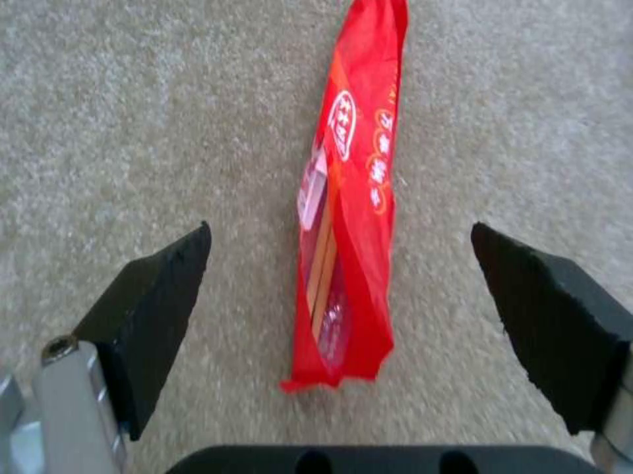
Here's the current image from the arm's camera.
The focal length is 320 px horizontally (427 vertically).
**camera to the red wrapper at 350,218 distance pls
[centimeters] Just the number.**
16.3

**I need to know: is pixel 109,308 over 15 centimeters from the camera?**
no

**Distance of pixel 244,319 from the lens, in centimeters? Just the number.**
17.9

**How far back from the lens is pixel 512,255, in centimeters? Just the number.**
10.1

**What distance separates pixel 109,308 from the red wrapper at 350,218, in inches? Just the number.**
4.4

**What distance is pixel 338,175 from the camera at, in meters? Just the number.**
0.171

